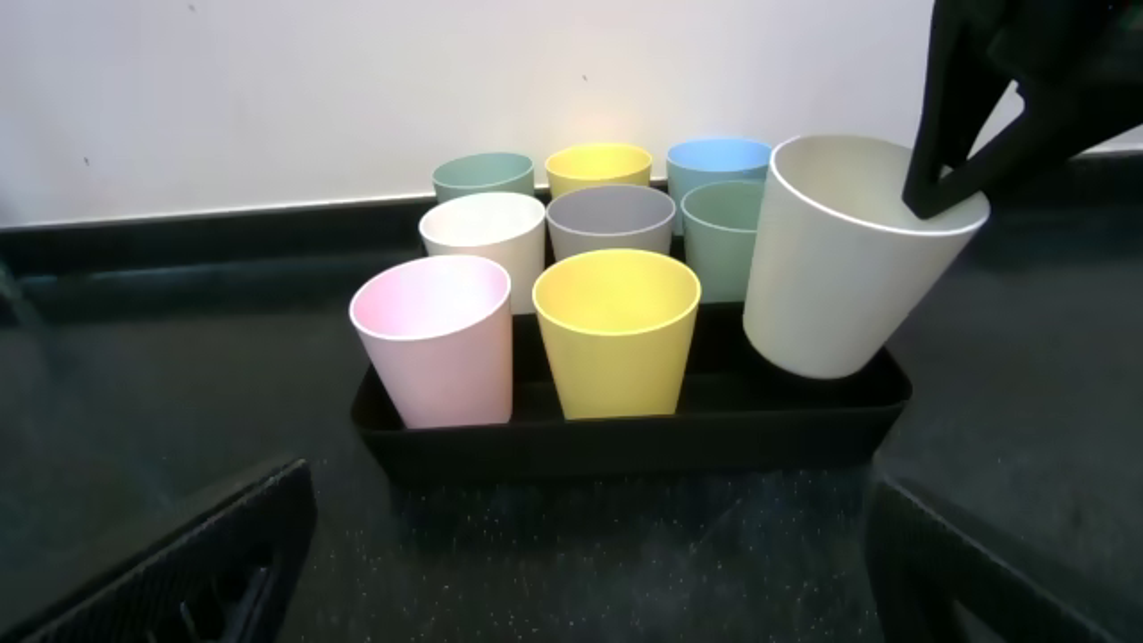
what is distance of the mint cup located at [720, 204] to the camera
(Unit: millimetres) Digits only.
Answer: 377
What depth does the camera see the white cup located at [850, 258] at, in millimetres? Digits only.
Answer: 206
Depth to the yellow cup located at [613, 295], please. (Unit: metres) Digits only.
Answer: 0.305
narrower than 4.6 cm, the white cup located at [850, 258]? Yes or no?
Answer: No.
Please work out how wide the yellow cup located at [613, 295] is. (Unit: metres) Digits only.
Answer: 0.066
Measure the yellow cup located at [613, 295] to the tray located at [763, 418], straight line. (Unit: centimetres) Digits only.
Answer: 9.7
